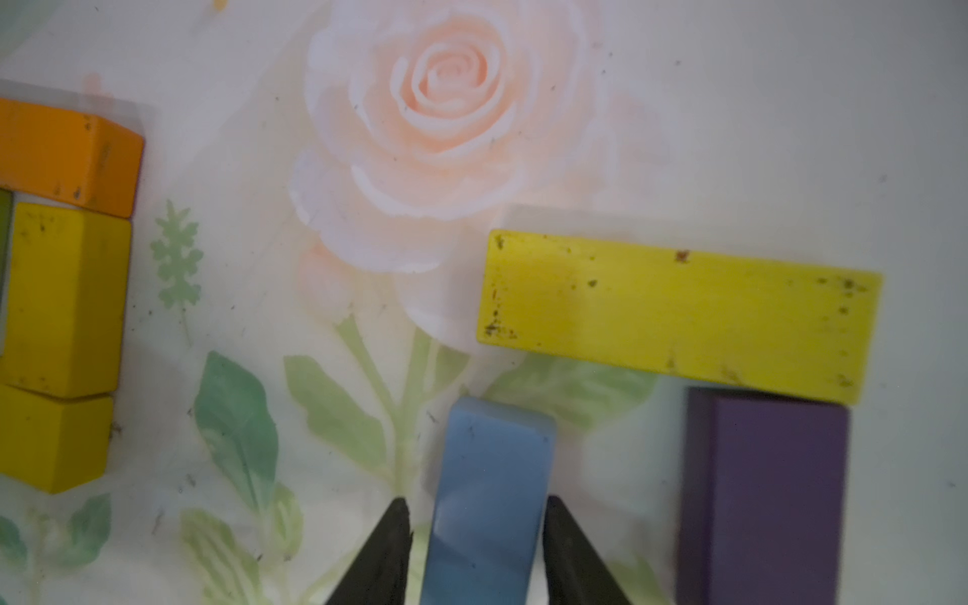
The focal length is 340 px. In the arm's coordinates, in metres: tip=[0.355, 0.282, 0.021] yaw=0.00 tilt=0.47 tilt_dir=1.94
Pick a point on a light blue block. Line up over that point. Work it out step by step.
Light blue block: pixel (492, 460)
Spot straight below the gripper: (477, 508)
Error right in the picture: about 0.005 m
Error up in the picture: about 0.016 m
Picture right, in the arm's axes = (cos(yaw), sin(yaw)) = (cos(0.00), sin(0.00)) = (1.000, 0.000)
Picture up, in the arm's axes = (-sin(yaw), cos(yaw)) = (0.000, 1.000)
Move = error right * picture right + error up * picture up = 0.005 * (1.000, 0.000) + 0.016 * (0.000, 1.000) = (0.005, 0.016) m
Goal = tip + move = (0.355, 0.282) + (0.005, 0.016) = (0.360, 0.298) m
Length of the move = sqrt(0.005^2 + 0.016^2) = 0.017 m
Already lined up (within 0.02 m)? 0.017 < 0.02, so yes
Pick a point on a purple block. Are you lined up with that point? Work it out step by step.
Purple block: pixel (770, 497)
Spot straight below the gripper: (477, 508)
Error right in the picture: about 0.071 m
Error up in the picture: about 0.011 m
Picture right, in the arm's axes = (cos(yaw), sin(yaw)) = (cos(0.00), sin(0.00)) = (1.000, 0.000)
Picture up, in the arm's axes = (-sin(yaw), cos(yaw)) = (0.000, 1.000)
Move = error right * picture right + error up * picture up = 0.071 * (1.000, 0.000) + 0.011 * (0.000, 1.000) = (0.071, 0.011) m
Goal = tip + move = (0.355, 0.282) + (0.071, 0.011) = (0.426, 0.293) m
Length of the move = sqrt(0.071^2 + 0.011^2) = 0.072 m
Lined up (within 0.02 m)? 0.072 >= 0.02, so no
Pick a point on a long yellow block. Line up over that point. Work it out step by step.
Long yellow block: pixel (676, 308)
Spot straight below the gripper: (477, 508)
Error right in the picture: about 0.049 m
Error up in the picture: about 0.053 m
Picture right, in the arm's axes = (cos(yaw), sin(yaw)) = (cos(0.00), sin(0.00)) = (1.000, 0.000)
Picture up, in the arm's axes = (-sin(yaw), cos(yaw)) = (0.000, 1.000)
Move = error right * picture right + error up * picture up = 0.049 * (1.000, 0.000) + 0.053 * (0.000, 1.000) = (0.049, 0.053) m
Goal = tip + move = (0.355, 0.282) + (0.049, 0.053) = (0.404, 0.335) m
Length of the move = sqrt(0.049^2 + 0.053^2) = 0.072 m
Already lined up (within 0.02 m)? 0.072 >= 0.02, so no
